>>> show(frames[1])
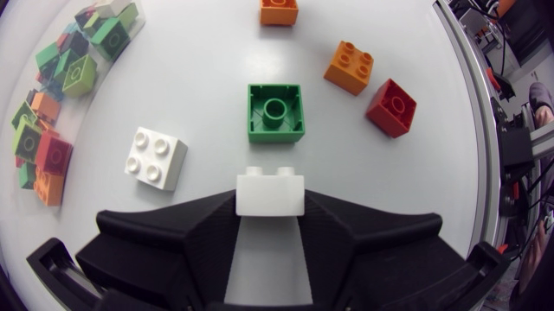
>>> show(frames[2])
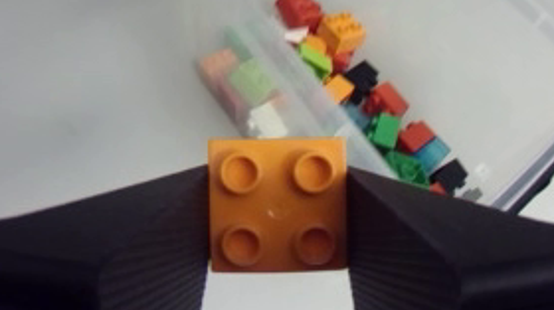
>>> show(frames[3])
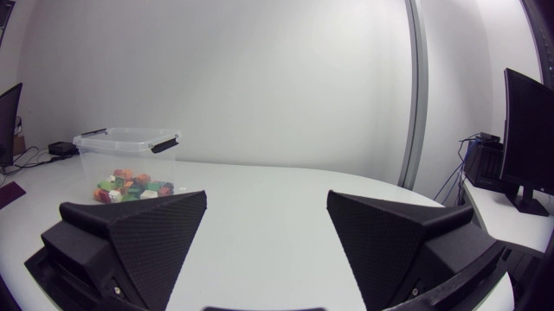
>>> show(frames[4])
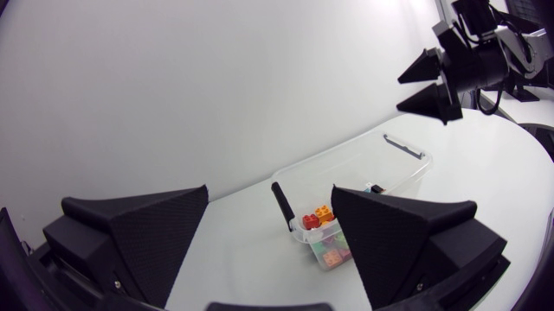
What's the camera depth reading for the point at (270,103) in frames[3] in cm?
It's about 76.8 centimetres away.
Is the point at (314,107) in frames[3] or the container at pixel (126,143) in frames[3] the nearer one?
The container at pixel (126,143) in frames[3] is closest.
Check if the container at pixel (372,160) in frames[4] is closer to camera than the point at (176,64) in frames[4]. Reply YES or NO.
YES
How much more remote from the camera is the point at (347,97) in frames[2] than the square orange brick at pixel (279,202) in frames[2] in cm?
Estimated 27.3 centimetres.
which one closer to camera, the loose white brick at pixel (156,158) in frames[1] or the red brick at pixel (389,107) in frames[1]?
Looks like the loose white brick.
